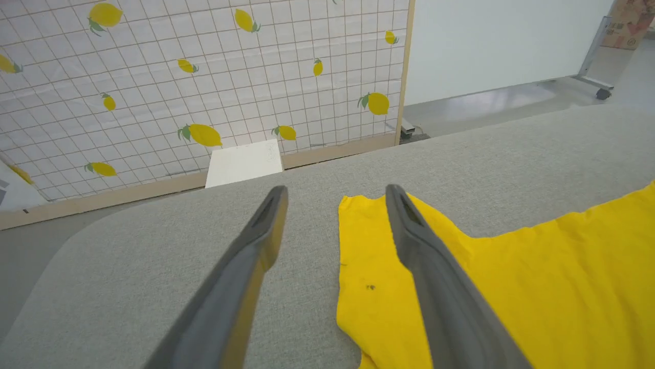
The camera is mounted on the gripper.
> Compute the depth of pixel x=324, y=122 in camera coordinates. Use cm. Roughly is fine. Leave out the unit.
87
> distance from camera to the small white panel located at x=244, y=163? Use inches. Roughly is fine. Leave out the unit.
30
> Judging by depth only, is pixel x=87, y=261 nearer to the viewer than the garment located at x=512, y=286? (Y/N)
N.
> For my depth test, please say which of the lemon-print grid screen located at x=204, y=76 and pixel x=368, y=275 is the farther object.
lemon-print grid screen located at x=204, y=76
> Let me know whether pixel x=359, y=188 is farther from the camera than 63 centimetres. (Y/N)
N.
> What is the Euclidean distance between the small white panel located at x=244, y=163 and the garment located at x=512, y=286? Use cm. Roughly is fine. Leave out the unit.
71
